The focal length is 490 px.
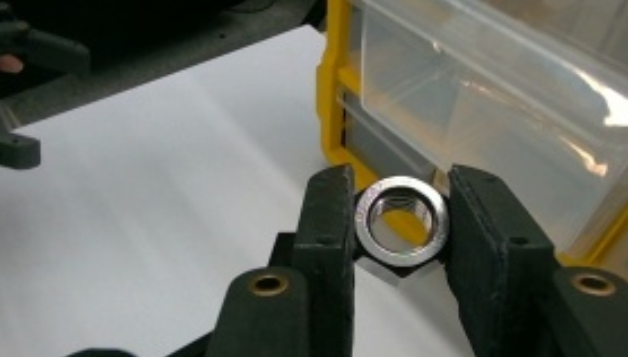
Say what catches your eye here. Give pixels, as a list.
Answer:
- shiny steel nut (400,218)

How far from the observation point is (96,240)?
44.0 cm

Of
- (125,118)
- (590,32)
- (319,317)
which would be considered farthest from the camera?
(125,118)

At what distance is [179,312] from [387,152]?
0.692 feet

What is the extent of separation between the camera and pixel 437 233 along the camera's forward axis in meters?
0.107

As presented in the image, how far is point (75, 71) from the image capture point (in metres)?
0.380

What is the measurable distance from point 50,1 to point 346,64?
1186 millimetres

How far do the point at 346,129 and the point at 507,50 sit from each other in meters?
0.322

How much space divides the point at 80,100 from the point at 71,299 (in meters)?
1.191

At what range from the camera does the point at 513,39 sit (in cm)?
13.5

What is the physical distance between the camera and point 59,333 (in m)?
0.383

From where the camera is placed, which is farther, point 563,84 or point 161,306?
point 161,306

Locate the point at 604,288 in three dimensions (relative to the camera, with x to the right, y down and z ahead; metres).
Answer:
(0.042, 0.016, 0.068)

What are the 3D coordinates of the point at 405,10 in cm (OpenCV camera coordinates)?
(3.1, -5.6, 16.2)

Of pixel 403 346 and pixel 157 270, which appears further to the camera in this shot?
pixel 157 270

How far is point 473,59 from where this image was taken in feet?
0.481

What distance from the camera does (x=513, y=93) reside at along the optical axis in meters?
0.138

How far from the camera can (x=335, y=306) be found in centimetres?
7.8
